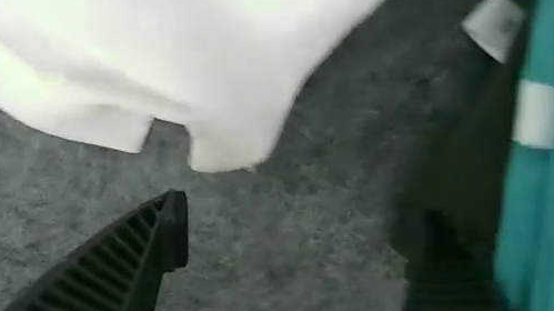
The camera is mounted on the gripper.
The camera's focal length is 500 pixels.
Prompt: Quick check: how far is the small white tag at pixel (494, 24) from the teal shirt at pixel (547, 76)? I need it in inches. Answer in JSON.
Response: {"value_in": 1.3}

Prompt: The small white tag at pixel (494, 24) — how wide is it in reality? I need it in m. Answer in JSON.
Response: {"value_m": 0.015}

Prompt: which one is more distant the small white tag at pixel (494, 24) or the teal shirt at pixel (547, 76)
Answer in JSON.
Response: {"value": "small white tag"}

